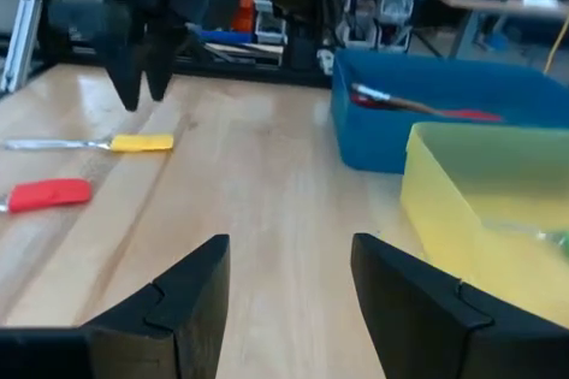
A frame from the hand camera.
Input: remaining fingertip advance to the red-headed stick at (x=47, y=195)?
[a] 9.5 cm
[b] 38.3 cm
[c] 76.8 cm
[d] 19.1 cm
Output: [d] 19.1 cm
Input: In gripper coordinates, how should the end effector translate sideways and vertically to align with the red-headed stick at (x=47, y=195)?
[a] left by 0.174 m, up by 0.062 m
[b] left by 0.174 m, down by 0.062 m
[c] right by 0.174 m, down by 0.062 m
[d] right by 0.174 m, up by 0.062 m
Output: [b] left by 0.174 m, down by 0.062 m
